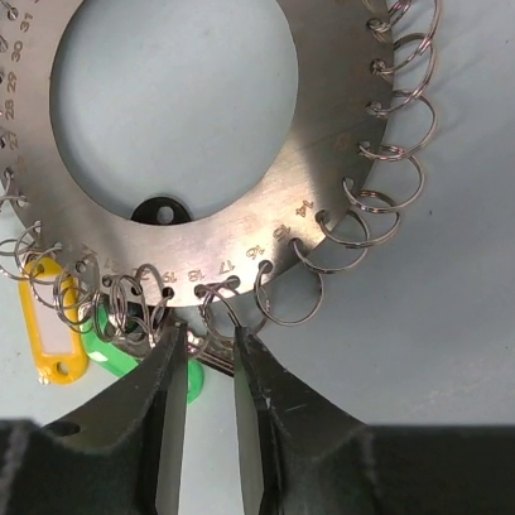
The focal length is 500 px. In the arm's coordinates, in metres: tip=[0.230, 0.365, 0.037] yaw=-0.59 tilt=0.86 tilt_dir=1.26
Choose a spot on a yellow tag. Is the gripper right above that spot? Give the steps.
Yellow tag: at (61, 359)
Spot straight below the gripper: (234, 322)
Gap right in the image ≈ -0.072 m
Gap up in the image ≈ -0.017 m
Image right, in the arm's axes = (cos(yaw), sin(yaw)) = (cos(-0.59), sin(-0.59)) = (0.831, -0.556)
Image up, in the arm's axes = (-sin(yaw), cos(yaw)) = (0.556, 0.831)
Move = gap right × image right + gap up × image up = -0.072 × (0.831, -0.556) + (-0.017) × (0.556, 0.831) = (-0.069, 0.026) m
Goal = tip + move = (0.230, 0.365) + (-0.069, 0.026) = (0.161, 0.391) m
Length of the move = √((-0.069)² + 0.026²) = 0.074 m
Lined up (within 0.02 m)? 0.074 ≥ 0.02, so no
